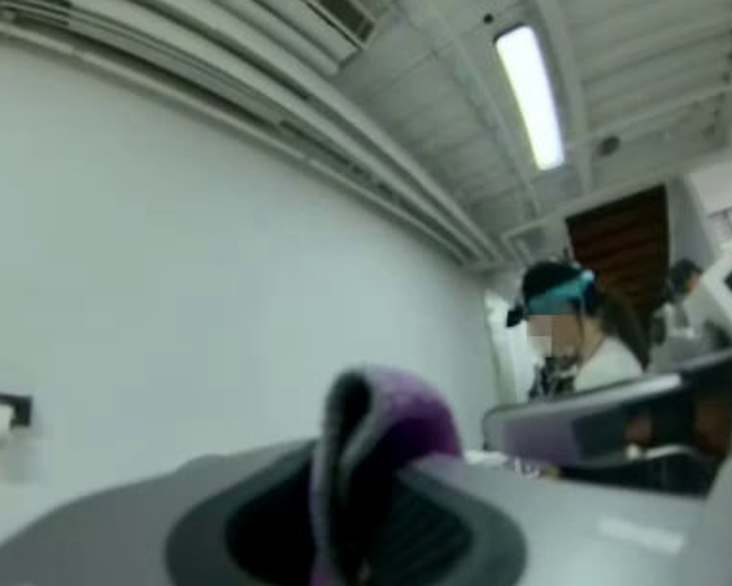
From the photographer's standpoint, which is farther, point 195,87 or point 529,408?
point 195,87

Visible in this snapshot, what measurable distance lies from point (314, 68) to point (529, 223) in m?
2.558

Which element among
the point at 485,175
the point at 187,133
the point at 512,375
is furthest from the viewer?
the point at 512,375

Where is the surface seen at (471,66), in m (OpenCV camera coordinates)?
(0.578, -1.182, 1.269)

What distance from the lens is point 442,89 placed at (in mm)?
1631

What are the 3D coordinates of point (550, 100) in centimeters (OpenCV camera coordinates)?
(104.7, -106.1, 132.2)

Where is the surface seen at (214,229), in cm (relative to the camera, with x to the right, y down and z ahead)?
(-65.1, -27.9, 113.1)

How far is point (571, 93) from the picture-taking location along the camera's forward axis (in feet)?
4.636

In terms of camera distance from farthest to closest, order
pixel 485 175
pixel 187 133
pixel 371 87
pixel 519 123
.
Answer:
1. pixel 485 175
2. pixel 519 123
3. pixel 371 87
4. pixel 187 133

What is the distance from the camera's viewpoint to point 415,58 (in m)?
1.425

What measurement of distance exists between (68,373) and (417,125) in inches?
92.01

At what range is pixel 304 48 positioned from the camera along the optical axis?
3.546 feet

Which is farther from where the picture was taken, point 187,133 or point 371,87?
point 371,87

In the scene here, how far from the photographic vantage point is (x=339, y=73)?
1.489 metres

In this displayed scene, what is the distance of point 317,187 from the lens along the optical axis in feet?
5.821

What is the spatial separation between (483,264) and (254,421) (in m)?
3.207

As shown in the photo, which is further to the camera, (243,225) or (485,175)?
(485,175)

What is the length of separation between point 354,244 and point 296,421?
3.817ft

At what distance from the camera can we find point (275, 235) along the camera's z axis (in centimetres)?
139.9

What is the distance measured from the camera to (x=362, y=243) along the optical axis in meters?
1.978

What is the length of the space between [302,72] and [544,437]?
1514mm

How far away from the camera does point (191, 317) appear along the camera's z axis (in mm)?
963

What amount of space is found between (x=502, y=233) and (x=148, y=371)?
11.712 feet
